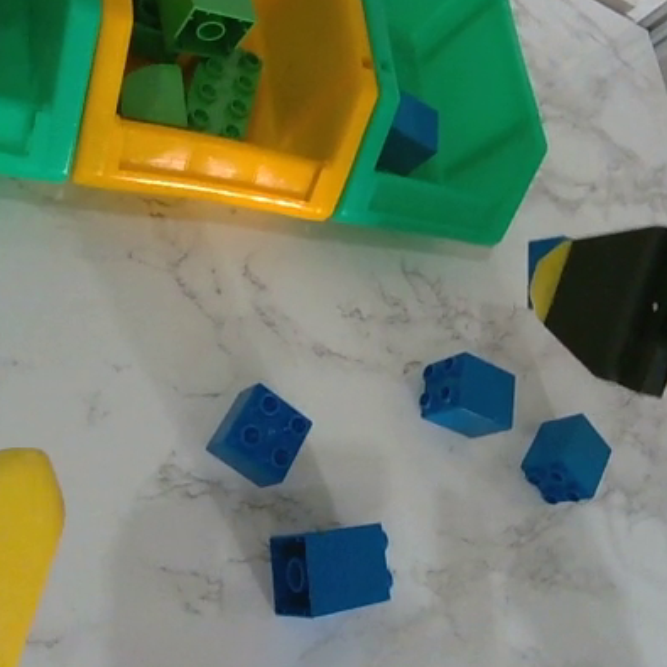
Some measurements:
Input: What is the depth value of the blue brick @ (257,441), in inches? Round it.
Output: Roughly 11 in.
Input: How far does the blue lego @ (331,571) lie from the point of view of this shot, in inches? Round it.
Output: Roughly 10 in.
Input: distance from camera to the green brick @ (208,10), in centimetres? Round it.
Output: Roughly 29 cm.
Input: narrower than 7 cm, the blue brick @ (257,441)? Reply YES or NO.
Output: YES.
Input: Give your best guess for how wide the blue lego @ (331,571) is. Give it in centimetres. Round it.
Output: Roughly 3 cm.
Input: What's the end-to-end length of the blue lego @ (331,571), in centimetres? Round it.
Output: Roughly 5 cm.
